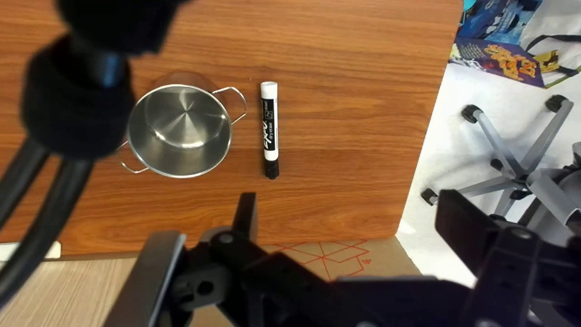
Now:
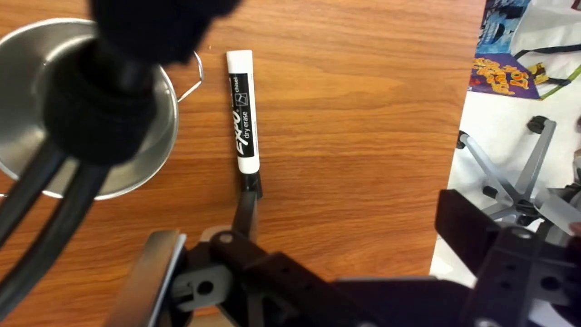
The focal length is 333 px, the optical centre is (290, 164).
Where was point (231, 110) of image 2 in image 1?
[261, 119]
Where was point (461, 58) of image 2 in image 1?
[430, 84]
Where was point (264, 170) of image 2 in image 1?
[281, 157]
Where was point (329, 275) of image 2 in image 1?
[322, 228]
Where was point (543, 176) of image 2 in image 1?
[553, 153]
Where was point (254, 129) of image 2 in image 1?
[276, 133]
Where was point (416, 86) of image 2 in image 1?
[393, 104]
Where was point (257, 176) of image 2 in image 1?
[276, 162]
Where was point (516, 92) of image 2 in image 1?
[525, 79]
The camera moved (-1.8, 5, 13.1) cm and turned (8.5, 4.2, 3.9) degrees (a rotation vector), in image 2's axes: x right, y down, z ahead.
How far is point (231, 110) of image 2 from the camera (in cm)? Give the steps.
Match in image 1: (261, 119)
Lens distortion: small
Corrected for the turn = (261, 119) rotated by (-8.5, -4.2, -3.9) degrees = (235, 171)
Disparity in y = 171 - 110 = 61 px
Pixels from centre = 171 - 164 = 7 px
Depth = (focal length · move down - pixels from centre · move ahead) / disparity = (333 · 5 - 7 · 13.1) / 61 = (1665 - 91.7) / 61 = 1573.3 / 61 = 25.8 cm
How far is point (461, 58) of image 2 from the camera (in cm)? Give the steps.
Match in image 1: (430, 84)
Lens distortion: small
Corrected for the turn = (430, 84) rotated by (-8.5, -4.2, -3.9) degrees = (395, 128)
Disparity in y = 128 - 58 = 70 px
Pixels from centre = 128 - 164 = -36 px
Depth = (focal length · move down - pixels from centre · move ahead) / disparity = (333 · 5 - (-36) · 13.1) / 70 = (1665 - (-471.6)) / 70 = 2136.6 / 70 = 30.5 cm
